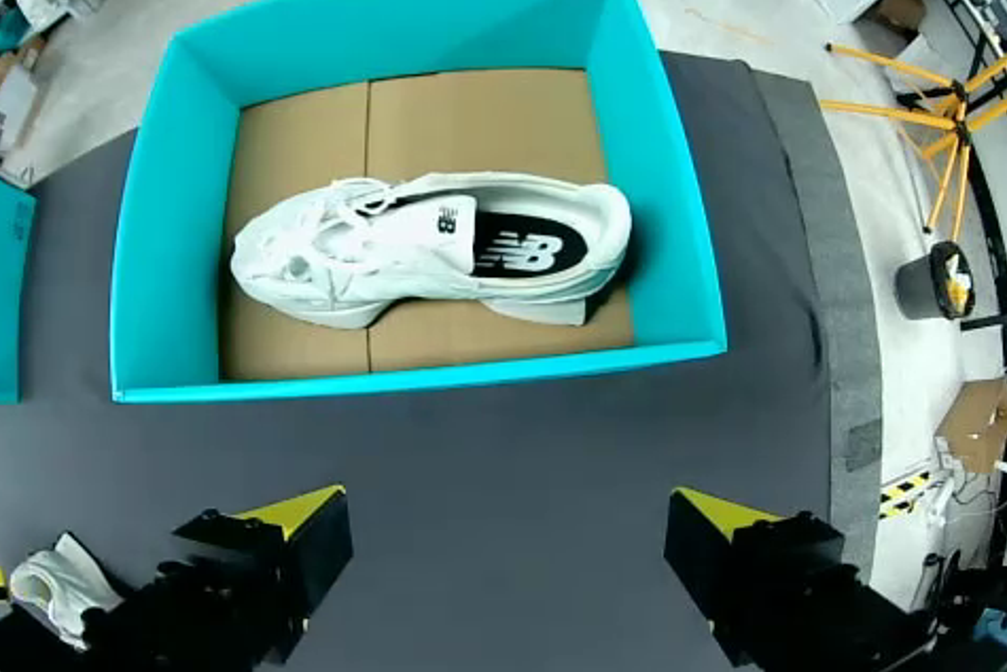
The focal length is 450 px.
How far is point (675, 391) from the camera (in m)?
0.353
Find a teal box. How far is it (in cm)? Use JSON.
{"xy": [473, 13], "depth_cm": 29.5}
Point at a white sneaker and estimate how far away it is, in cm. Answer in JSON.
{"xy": [526, 244], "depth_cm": 30.4}
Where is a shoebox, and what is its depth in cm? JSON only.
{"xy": [488, 64], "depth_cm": 36.6}
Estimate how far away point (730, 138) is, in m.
0.384
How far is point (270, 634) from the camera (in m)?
0.060
